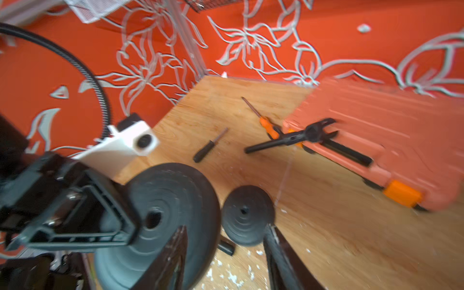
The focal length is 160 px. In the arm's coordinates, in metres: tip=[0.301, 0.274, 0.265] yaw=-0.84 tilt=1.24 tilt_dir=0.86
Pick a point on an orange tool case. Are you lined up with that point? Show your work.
Orange tool case: at (398, 141)
Where the gripper would land if lowered straight down: (278, 280)
Offset right in the picture ≈ 0.236 m
Offset up in the picture ≈ 0.160 m
Picture right, in the arm's axes = (cos(yaw), sin(yaw)) = (cos(-0.84), sin(-0.84)) = (0.667, -0.745)
Picture up, in the arm's axes = (-sin(yaw), cos(yaw)) = (0.745, 0.667)
Move = offset right · picture right + offset up · picture up = 0.236 · (0.667, -0.745) + 0.160 · (0.745, 0.667) = (0.277, -0.069) m
Goal = tip + move = (0.301, 0.274) + (0.277, -0.069) = (0.578, 0.205) m
Distance to move = √(0.277² + (-0.069)²) = 0.285 m
Lined up (within 0.02 m)? 0.285 ≥ 0.02, so no
